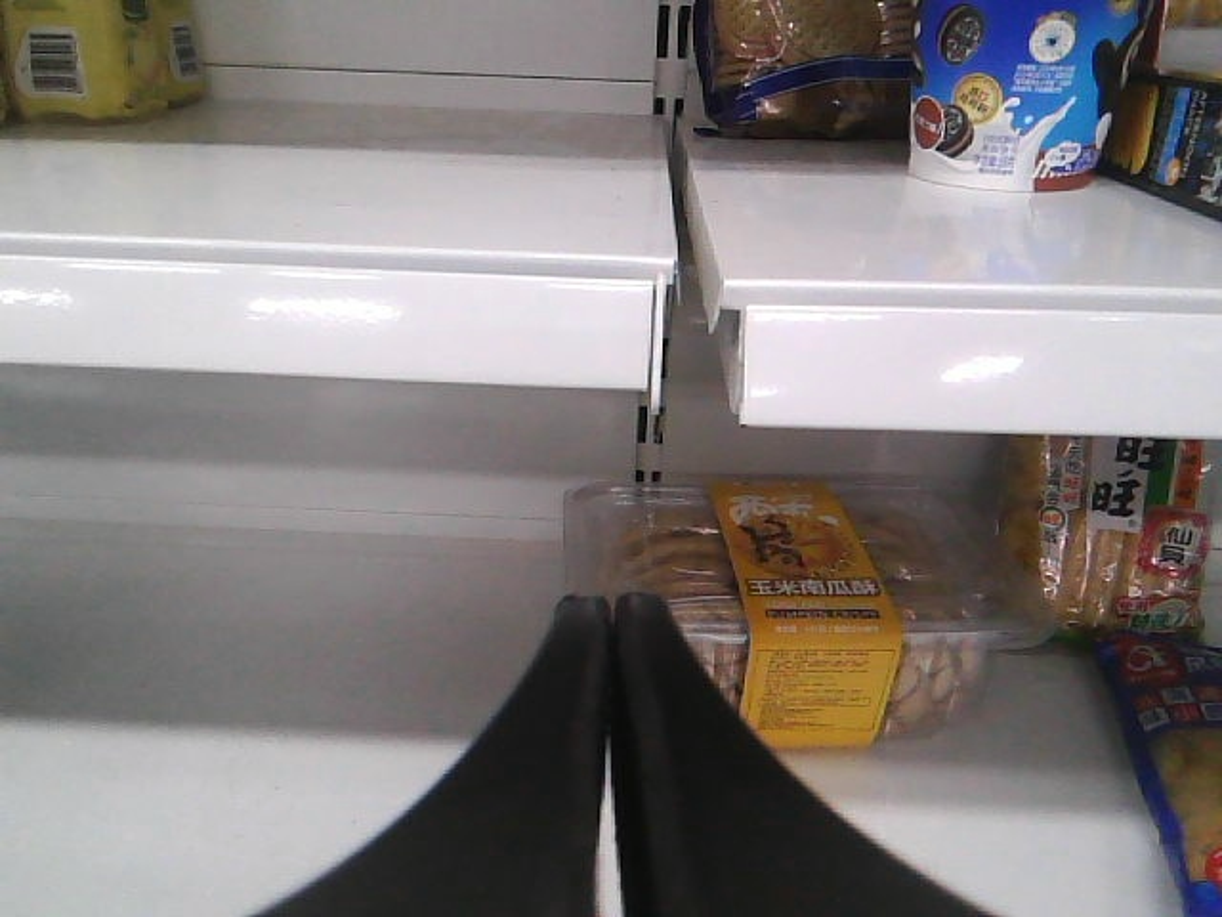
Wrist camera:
The yellow label at column 825, row 625 has a width of 2.9 inches.
Lengthwise, the yellow label at column 825, row 625 comes in at around 6.1 inches.
